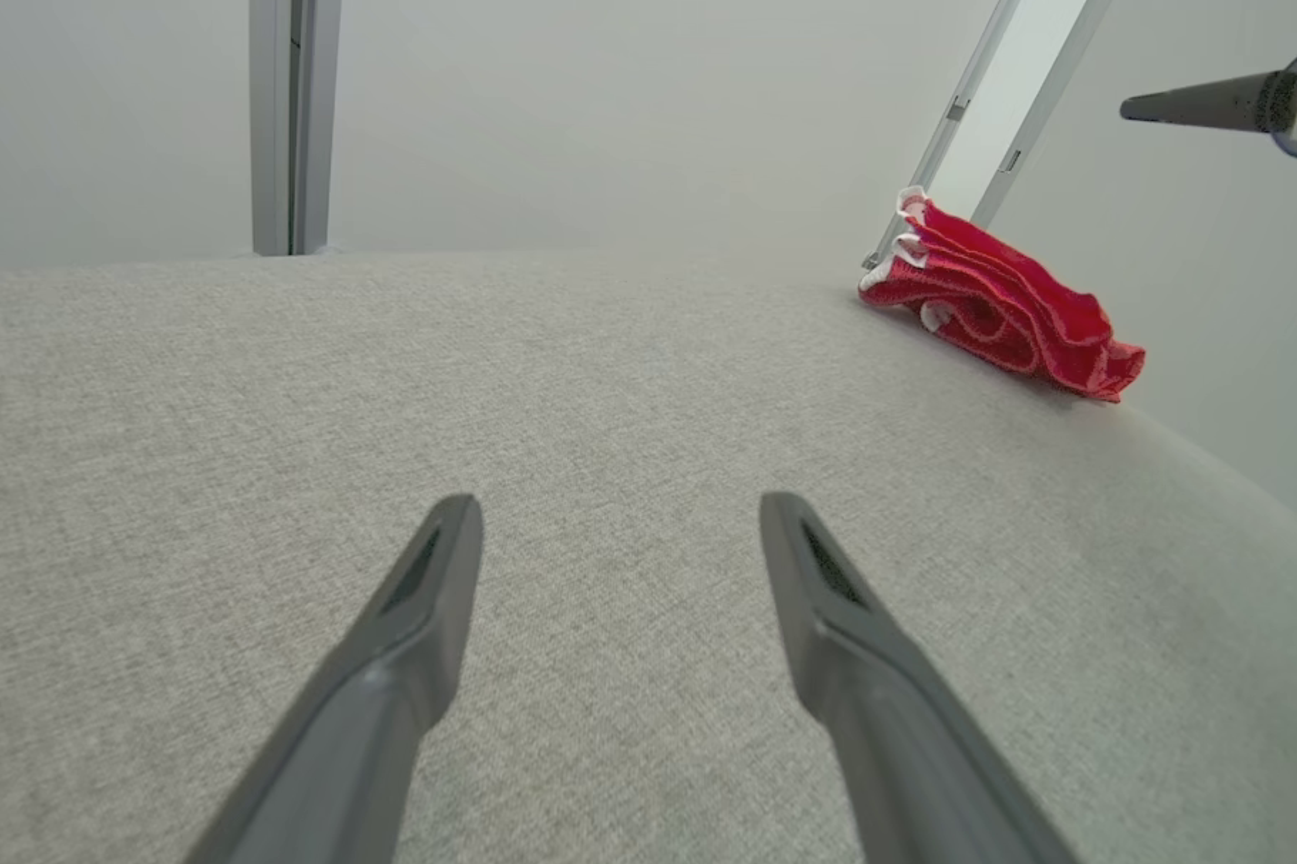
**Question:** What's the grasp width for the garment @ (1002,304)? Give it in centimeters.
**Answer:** Around 6.5 cm.

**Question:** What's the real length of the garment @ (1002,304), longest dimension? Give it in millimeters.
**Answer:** Around 180 mm.

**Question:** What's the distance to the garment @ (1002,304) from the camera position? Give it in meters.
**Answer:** Around 0.410 m.

